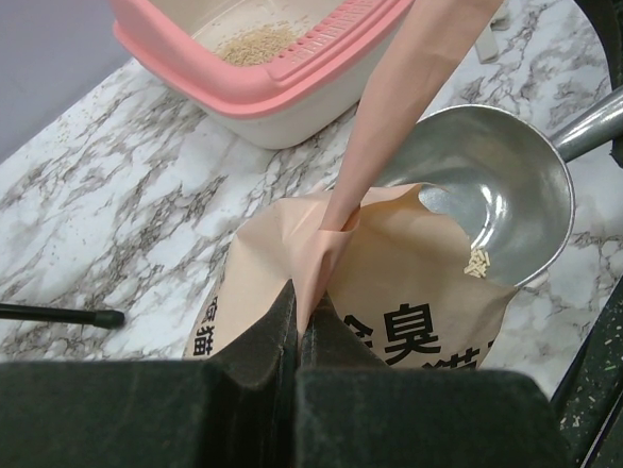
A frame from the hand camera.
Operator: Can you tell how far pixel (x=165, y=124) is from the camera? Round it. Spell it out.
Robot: Fifty-five centimetres.
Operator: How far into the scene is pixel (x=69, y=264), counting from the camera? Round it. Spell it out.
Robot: Forty-seven centimetres.
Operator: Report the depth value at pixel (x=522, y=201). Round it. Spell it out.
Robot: Eighteen centimetres.
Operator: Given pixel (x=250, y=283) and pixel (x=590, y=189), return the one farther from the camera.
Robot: Pixel (x=590, y=189).
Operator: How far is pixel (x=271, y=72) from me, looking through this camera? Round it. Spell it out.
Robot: Thirty-nine centimetres.
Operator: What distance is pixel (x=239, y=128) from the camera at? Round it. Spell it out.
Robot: Forty-four centimetres.
